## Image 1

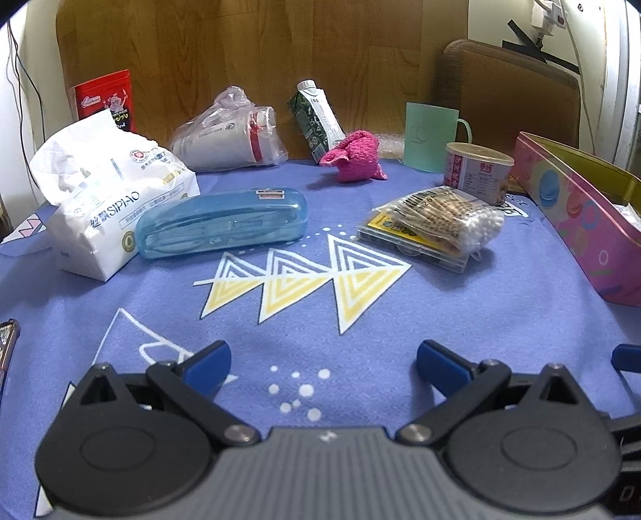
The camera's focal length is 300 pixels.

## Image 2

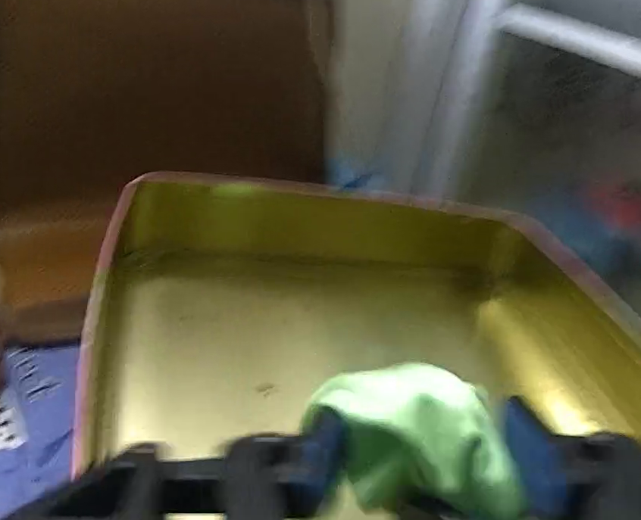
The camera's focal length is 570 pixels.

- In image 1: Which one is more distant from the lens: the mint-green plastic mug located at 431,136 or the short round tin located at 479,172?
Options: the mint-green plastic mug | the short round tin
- the mint-green plastic mug
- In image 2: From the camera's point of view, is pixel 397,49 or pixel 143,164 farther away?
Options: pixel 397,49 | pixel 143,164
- pixel 397,49
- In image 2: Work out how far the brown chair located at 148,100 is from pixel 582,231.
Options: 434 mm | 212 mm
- 434 mm
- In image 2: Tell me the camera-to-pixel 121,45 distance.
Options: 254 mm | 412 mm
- 412 mm
